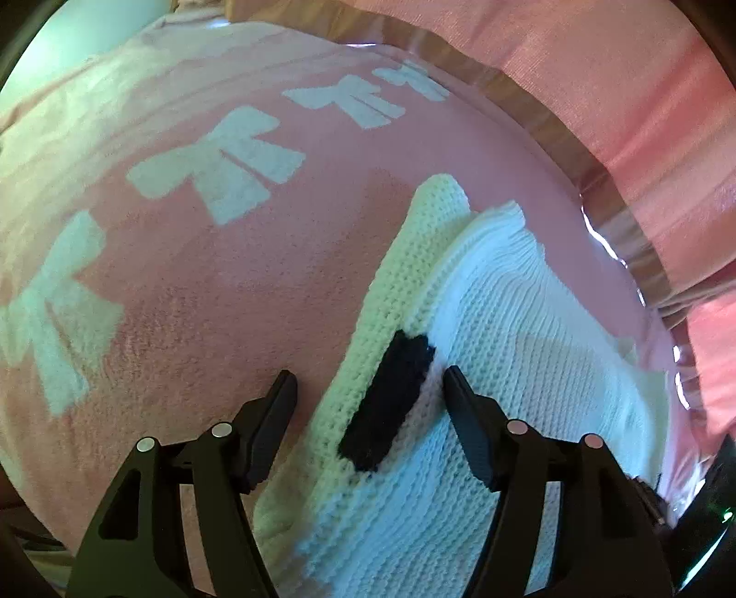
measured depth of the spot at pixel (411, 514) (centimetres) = 9
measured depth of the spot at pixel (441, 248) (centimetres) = 14
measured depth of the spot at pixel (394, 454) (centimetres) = 9
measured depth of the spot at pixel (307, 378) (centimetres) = 12
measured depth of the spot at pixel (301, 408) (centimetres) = 11
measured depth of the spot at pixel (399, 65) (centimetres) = 29
